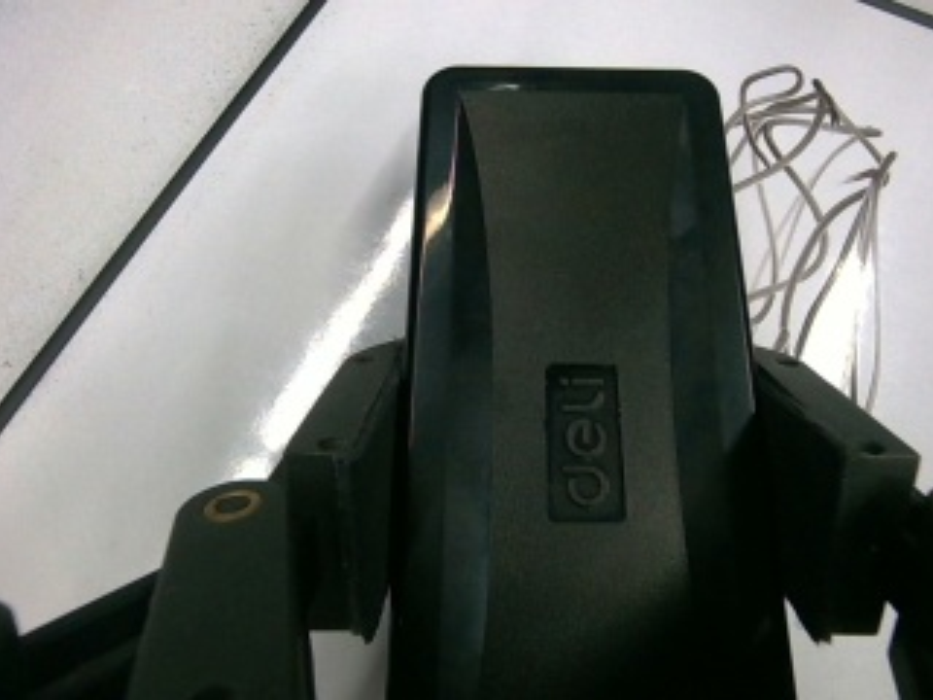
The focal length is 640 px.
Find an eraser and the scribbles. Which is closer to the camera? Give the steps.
Eraser: at (572, 380), depth ~ 7.9 cm
Scribbles: at (806, 220), depth ~ 13.1 cm
Comparison: 7.9 < 13.1
Closer to the camera: eraser
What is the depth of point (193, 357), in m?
0.12
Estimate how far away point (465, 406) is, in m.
0.08
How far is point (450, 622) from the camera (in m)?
0.07
